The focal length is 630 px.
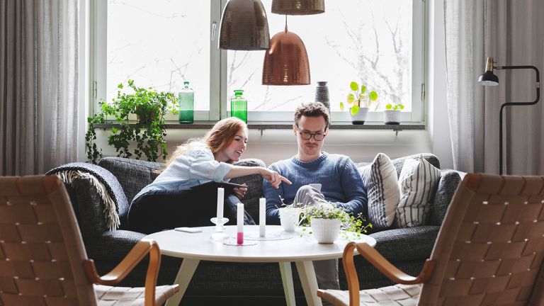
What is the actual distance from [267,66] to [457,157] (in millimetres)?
1745

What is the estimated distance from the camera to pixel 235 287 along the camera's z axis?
3018 millimetres

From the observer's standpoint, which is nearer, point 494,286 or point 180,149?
point 494,286

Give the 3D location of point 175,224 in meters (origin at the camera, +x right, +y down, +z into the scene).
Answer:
(-0.48, 0.36, 3.10)

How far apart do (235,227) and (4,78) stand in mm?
2030

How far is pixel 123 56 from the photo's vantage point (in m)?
4.18

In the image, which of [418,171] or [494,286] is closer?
[494,286]

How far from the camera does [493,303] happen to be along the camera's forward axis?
5.77ft

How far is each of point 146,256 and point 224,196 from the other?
0.49m

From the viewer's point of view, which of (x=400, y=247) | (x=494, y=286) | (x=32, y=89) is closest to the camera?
(x=494, y=286)

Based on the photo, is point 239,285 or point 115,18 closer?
point 239,285

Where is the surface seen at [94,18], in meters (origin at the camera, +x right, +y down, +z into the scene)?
(-1.17, -0.89, 4.14)

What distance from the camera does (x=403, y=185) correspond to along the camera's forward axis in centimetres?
324

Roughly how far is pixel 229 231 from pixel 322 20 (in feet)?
6.78

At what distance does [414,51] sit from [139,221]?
2165 millimetres

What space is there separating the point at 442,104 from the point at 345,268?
238 centimetres

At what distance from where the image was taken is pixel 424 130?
414cm

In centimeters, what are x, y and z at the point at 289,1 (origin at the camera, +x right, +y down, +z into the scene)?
(7, -57, 238)

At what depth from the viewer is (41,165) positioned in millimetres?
3824

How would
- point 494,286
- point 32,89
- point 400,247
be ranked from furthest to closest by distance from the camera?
point 32,89 > point 400,247 > point 494,286

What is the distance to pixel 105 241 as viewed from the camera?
291cm

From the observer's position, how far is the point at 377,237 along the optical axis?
9.80 feet

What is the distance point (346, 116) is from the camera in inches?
163
